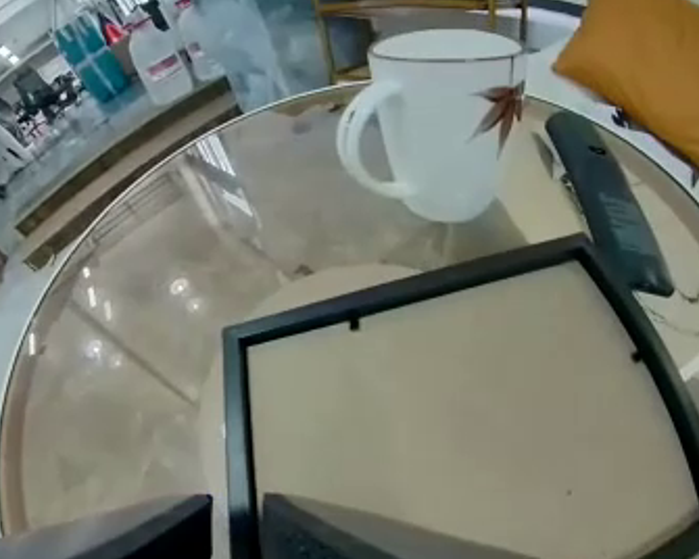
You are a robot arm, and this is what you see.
| camera range to the spot at pixel column 149, row 109 | 163.7 cm |
| the spot at pixel column 332, row 409 distance to camera | 12.4 cm |
| range offset the spot at pixel column 299, row 261 behind the spot at pixel column 455, row 418 | 38.1 cm |
| sensor-to-spot at pixel column 15, row 436 distance | 13.8 cm |
